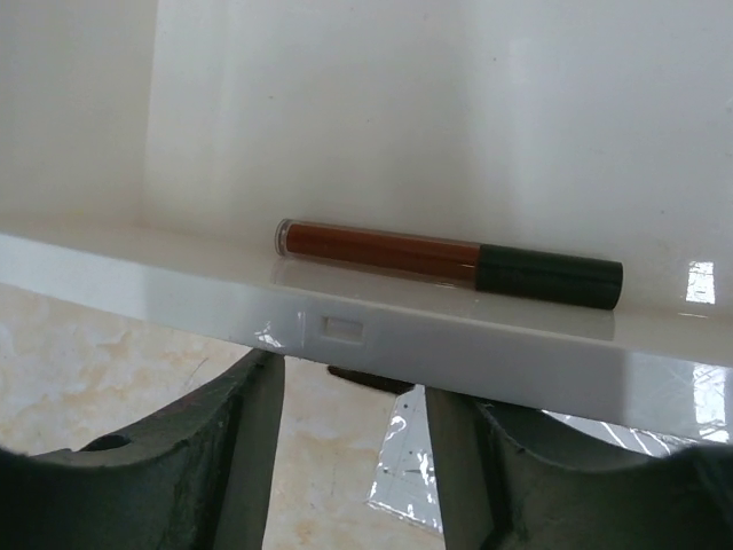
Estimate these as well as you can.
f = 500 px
If the gloss tube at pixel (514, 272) switched sides relative to the gripper, would it end up on the camera's right?
Answer:
no
Suppose someone pokes the gloss tube so it slides left in the picture; does it go toward the centre or away from the centre of the frame?
Answer:
toward the centre
